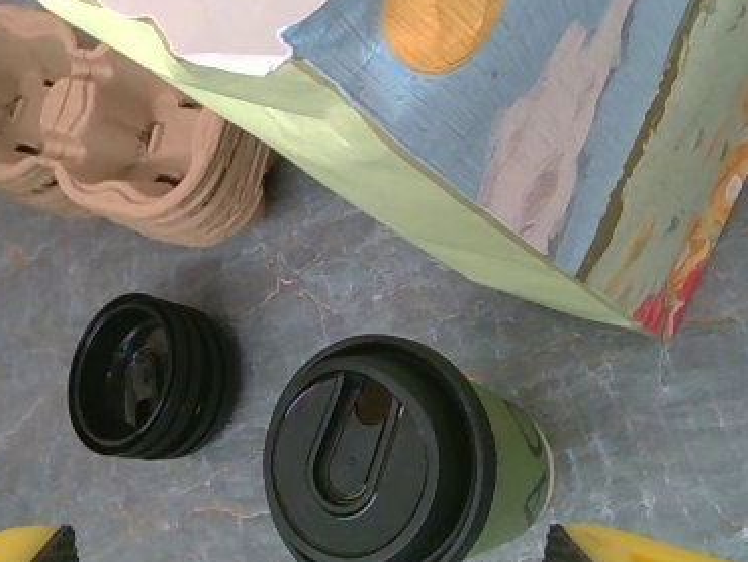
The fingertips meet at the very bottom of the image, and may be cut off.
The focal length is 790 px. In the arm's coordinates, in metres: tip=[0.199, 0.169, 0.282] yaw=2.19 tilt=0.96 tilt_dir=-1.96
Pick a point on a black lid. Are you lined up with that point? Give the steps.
Black lid: pixel (381, 449)
Where the gripper would land if lowered straight down: (730, 529)
Offset right in the picture ≈ -0.079 m
Offset up in the picture ≈ 0.025 m
Picture right, in the arm's axes = (cos(yaw), sin(yaw)) = (cos(2.19), sin(2.19)) = (-0.580, 0.814)
Picture up, in the arm's axes = (-sin(yaw), cos(yaw)) = (-0.814, -0.580)
Move = offset right × picture right + offset up × picture up = -0.079 × (-0.580, 0.814) + 0.025 × (-0.814, -0.580) = (0.025, -0.079) m
Goal = tip + move = (0.199, 0.169) + (0.025, -0.079) = (0.224, 0.090) m
Length of the move = √(0.025² + (-0.079)²) = 0.083 m
Lined up (within 0.02 m)? 0.083 ≥ 0.02, so no
